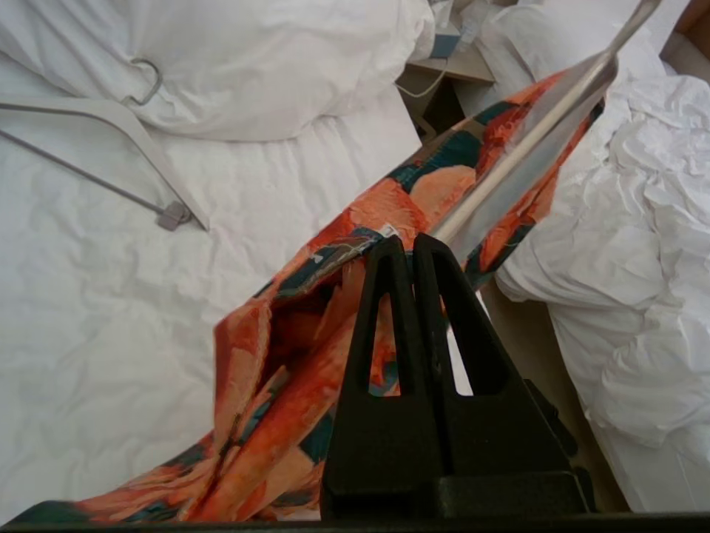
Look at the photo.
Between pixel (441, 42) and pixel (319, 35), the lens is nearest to pixel (319, 35).
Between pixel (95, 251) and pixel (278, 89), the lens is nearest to pixel (95, 251).
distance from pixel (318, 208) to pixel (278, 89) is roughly 240 mm
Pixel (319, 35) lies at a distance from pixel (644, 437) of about 1110 mm.
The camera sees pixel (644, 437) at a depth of 1051 mm.
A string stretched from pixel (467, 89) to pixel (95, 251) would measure 1445 mm.
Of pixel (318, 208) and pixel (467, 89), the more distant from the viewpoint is pixel (467, 89).
